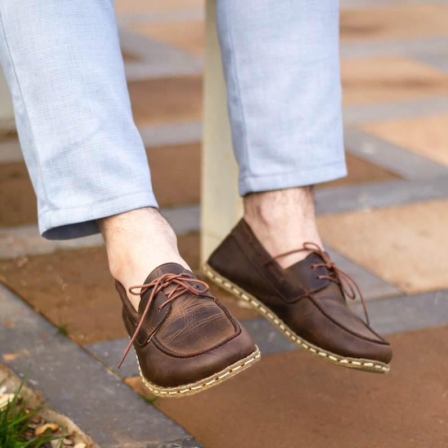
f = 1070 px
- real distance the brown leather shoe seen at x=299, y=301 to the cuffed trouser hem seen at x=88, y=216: 1.0 feet
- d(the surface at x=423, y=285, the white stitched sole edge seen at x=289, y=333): 1.3 feet
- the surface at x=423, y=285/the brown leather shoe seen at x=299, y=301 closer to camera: the brown leather shoe seen at x=299, y=301
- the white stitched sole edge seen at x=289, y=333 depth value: 4.8 feet
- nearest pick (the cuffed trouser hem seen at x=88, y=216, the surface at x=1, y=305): the cuffed trouser hem seen at x=88, y=216
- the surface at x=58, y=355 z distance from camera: 5.0 feet
